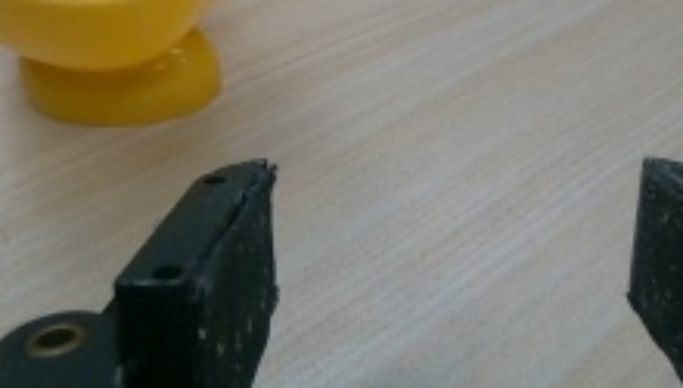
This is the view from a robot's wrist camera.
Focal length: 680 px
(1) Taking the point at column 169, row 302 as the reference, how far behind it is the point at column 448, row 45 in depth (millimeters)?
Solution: roughly 147 mm
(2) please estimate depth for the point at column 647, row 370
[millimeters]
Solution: roughly 148 mm
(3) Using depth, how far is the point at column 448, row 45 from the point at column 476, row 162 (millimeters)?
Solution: roughly 51 mm
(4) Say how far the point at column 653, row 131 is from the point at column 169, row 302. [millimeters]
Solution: roughly 173 mm
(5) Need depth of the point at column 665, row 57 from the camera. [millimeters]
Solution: roughly 221 mm
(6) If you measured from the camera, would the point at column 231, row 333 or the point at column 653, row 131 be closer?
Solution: the point at column 231, row 333
